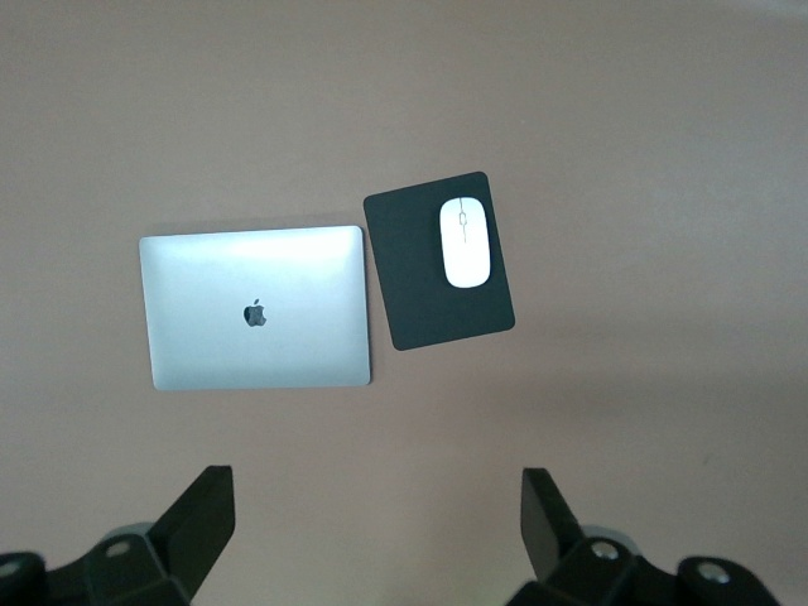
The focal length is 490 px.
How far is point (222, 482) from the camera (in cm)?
14.4
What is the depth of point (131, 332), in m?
0.679
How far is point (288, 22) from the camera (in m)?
0.624
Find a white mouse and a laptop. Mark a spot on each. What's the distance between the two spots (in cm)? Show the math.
White mouse: at (463, 227), depth: about 60.9 cm
Laptop: at (254, 309), depth: about 65.7 cm
Difference across the image: about 29.4 cm
Depth difference = 65.7 - 60.9 = 4.8 cm
Straight-line distance = sqrt(difference across the image^2 + depth difference^2) = sqrt(29.4^2 + 4.8^2) = 29.8 cm
